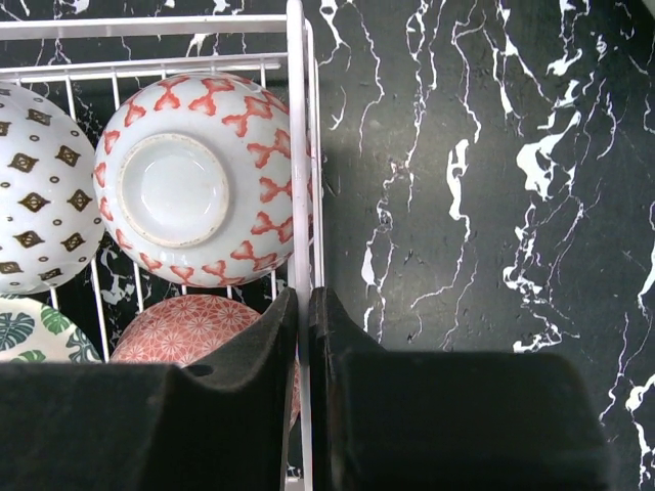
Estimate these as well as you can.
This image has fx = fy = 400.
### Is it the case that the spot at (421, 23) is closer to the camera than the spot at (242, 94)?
no

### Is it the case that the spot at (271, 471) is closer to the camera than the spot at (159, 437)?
no

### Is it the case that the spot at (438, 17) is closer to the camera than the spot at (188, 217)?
no

